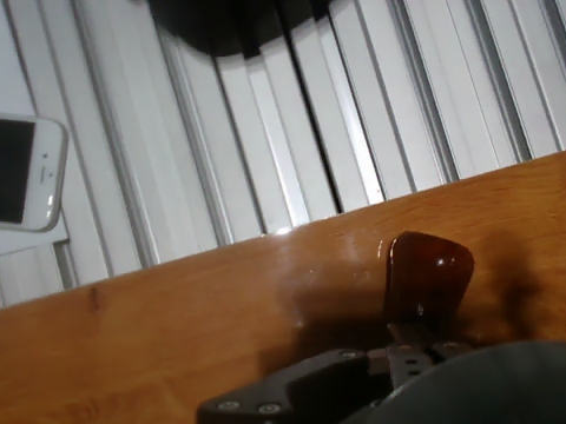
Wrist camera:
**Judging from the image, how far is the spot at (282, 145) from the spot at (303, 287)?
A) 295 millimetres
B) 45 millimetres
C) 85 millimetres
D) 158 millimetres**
C

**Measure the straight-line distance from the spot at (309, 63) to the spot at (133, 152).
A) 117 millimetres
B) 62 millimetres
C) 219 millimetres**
A

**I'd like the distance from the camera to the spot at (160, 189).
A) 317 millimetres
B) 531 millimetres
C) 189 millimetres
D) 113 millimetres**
A

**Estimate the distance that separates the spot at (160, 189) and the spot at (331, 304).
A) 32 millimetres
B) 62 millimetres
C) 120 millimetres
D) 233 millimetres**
C

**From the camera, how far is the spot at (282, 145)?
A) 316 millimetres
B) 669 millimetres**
A

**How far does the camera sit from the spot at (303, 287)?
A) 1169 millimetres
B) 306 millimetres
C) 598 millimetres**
B

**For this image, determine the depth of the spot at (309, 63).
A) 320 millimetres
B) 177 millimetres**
A

